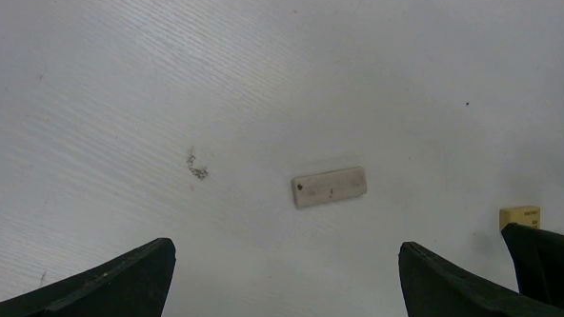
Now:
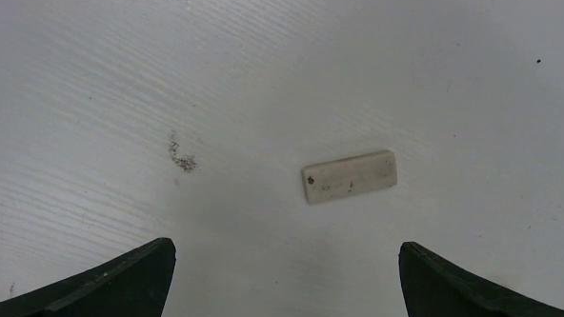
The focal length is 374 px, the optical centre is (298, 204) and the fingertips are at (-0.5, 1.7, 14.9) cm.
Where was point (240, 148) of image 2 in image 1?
[244, 162]
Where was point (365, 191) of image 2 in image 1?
[342, 198]
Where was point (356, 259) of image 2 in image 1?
[336, 257]
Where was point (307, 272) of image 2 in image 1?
[296, 268]
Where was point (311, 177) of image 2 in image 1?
[300, 184]
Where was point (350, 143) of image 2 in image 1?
[329, 160]
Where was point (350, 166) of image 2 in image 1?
[330, 176]
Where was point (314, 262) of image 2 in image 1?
[302, 259]
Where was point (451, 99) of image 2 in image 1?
[405, 129]
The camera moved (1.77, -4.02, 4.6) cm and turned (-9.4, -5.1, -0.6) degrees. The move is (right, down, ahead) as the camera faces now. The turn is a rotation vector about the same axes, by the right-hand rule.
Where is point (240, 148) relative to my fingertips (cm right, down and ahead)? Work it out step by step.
In image 1: (244, 162)
Lens distortion: small
With the camera's turn undone = (244, 162) rotated by (9.4, 5.1, 0.6) degrees = (277, 98)
Shift in y = 98 - 148 = -50 px
Pixels from centre = 98 - 204 = -106 px
Depth = (focal length * move down - pixels from centre * move ahead) / shift = (374 * (-4.02) - (-106) * 4.6) / (-50) = (-1503.48 - (-487.6)) / (-50) = -1015.88 / (-50) = 20.3 cm
Right of the camera = (x - centre x) * depth / focal length = (240 - 298) * 20.3 / 374 = -3.1 cm
Down from the camera = (y - centre y) * depth / focal length = (148 - 204) * 20.3 / 374 = -3.0 cm
Offset = (right, down, depth) - fingertips = (-3.1, -3.0, 20.3) - (-0.5, 1.7, 14.9) = (-2.6, -4.7, 5.4) cm
Between the fingers? no
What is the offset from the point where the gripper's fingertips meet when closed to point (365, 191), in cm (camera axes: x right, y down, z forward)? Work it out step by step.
In image 1: (342, 198)
Lens distortion: small
With the camera's turn undone = (342, 198) rotated by (9.4, 5.1, 0.6) degrees = (378, 136)
Shift in y = 136 - 191 = -55 px
Pixels from centre = 136 - 204 = -68 px
Depth = (focal length * move down - pixels from centre * move ahead) / shift = (374 * (-4.02) - (-68) * 4.6) / (-55) = (-1503.48 - (-312.8)) / (-55) = -1190.68 / (-55) = 21.6 cm
Right of the camera = (x - centre x) * depth / focal length = (365 - 298) * 21.6 / 374 = 3.9 cm
Down from the camera = (y - centre y) * depth / focal length = (191 - 204) * 21.6 / 374 = -0.8 cm
Offset = (right, down, depth) - fingertips = (3.9, -0.8, 21.6) - (-0.5, 1.7, 14.9) = (4.4, -2.5, 6.7) cm
Between the fingers? no
